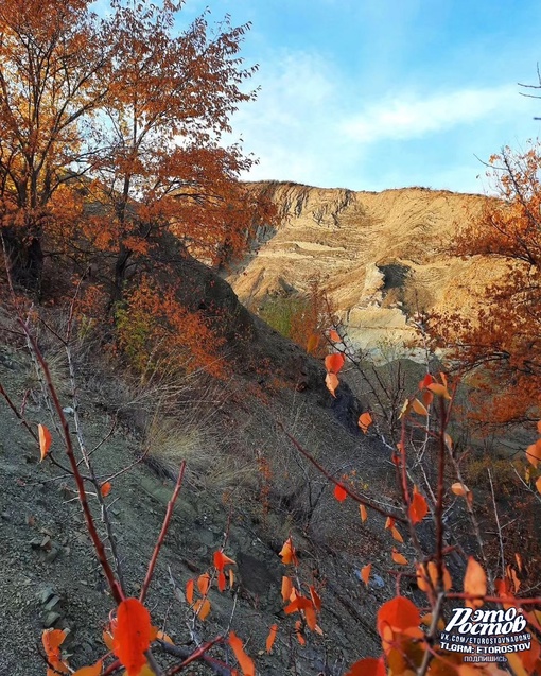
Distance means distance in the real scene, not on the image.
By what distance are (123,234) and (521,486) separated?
429 inches

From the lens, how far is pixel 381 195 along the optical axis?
37375mm

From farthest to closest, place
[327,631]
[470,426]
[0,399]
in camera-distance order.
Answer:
1. [470,426]
2. [0,399]
3. [327,631]

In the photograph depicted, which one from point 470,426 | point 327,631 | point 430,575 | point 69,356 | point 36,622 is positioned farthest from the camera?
point 470,426

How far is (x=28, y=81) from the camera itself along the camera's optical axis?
8500mm

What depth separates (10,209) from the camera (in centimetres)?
831

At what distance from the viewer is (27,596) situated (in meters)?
2.52

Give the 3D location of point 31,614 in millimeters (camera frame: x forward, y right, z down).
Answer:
(2428, -1189, 1376)

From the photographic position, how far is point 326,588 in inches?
183

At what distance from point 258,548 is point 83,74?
8618 mm

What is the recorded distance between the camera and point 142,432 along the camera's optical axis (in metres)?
5.73

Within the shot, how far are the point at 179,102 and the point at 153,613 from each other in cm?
859

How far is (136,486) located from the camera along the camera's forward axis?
451 centimetres

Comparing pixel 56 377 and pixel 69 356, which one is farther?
pixel 56 377

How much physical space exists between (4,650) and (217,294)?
39.0ft

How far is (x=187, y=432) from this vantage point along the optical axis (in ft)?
19.6

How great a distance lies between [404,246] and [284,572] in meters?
28.7

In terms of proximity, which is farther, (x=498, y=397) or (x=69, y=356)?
(x=498, y=397)

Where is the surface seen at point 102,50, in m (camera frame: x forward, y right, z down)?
(8.87, -3.05, -5.22)

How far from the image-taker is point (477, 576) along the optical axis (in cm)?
58

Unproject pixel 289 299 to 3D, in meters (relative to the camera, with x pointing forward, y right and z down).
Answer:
(32.19, 1.22, -2.52)

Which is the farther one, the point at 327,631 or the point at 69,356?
the point at 327,631

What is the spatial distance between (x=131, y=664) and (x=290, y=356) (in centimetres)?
1387
